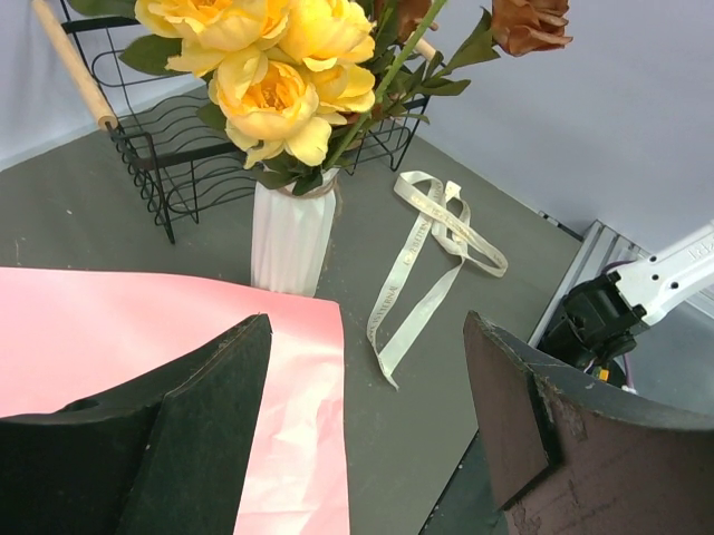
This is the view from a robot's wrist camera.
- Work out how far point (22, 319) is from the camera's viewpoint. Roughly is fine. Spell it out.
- Forty-eight centimetres.
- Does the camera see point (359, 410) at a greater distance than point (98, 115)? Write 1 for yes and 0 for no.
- 1
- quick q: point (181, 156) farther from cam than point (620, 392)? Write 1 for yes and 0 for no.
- 1
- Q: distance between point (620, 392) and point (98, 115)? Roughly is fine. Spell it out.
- Forty-nine centimetres.
